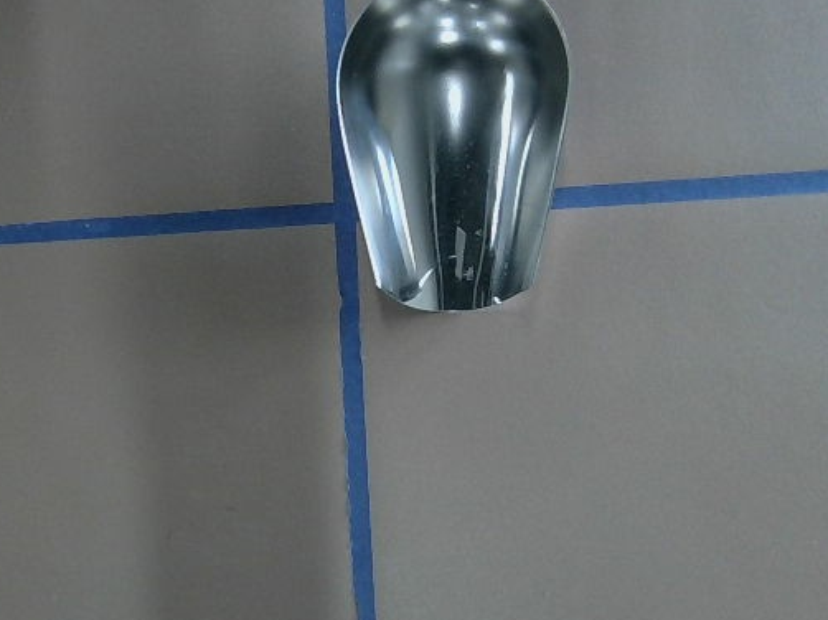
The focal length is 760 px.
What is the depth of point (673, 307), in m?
0.347
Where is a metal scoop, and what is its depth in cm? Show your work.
Position in the image: (452, 159)
Endpoints: (337, 95), (568, 95)
Size in pixels = 568 - 337 = 231 px
Actual size ≈ 9.6 cm
Depth = focal length * actual size / size in pixels = 760 * 9.6 / 231 = 31.6 cm
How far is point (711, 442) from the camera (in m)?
0.343
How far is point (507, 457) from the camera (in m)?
0.352
